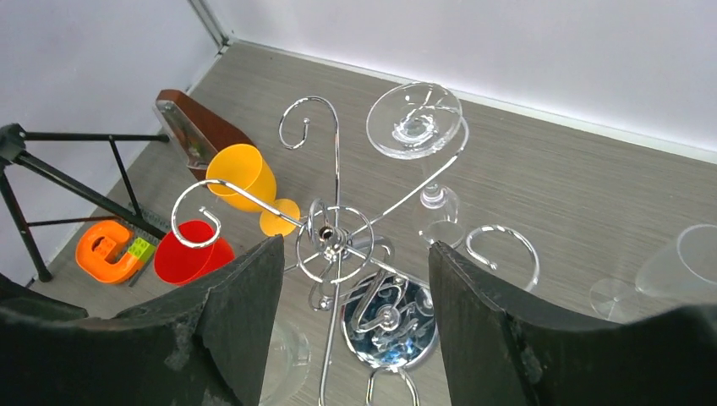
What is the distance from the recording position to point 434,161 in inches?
25.20

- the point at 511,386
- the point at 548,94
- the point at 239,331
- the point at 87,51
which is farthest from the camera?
the point at 87,51

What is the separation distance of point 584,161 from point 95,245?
0.868 metres

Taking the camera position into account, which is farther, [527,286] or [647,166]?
[647,166]

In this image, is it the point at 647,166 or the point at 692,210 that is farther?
the point at 647,166

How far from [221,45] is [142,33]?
0.646ft

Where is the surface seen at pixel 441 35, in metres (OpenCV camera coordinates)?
(0.139, -0.289, 0.625)

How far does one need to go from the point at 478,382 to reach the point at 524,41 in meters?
0.604

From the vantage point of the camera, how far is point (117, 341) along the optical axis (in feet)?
0.159

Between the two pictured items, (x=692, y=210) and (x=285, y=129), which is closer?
(x=692, y=210)

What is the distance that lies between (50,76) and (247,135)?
1.170 feet

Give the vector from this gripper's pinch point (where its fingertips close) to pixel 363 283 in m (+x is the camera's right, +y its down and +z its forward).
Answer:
(0.007, 0.105, 0.409)

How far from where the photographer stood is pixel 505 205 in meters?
0.583

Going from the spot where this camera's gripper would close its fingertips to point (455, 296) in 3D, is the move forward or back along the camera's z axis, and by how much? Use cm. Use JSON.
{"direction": "back", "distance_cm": 4.4}

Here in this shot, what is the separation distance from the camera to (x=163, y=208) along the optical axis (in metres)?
0.708

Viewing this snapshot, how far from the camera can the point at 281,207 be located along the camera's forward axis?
0.655 meters

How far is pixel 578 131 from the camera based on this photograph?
61.7cm

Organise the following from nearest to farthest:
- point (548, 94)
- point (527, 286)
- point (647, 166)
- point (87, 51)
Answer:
point (527, 286)
point (647, 166)
point (548, 94)
point (87, 51)

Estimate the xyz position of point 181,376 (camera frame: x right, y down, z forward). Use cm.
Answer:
(-3.3, 3.1, 6.6)

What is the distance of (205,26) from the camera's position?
35.28 inches

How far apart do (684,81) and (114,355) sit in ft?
2.261

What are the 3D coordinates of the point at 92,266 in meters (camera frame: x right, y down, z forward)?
(-0.478, 0.110, 0.645)

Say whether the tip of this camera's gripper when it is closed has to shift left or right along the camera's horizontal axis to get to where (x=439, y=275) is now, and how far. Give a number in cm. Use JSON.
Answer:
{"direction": "right", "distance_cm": 3.0}

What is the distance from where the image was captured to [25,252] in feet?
2.373

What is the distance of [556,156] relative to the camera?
0.604m

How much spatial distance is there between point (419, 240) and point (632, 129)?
40.4 cm

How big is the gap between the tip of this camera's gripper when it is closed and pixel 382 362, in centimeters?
40.1
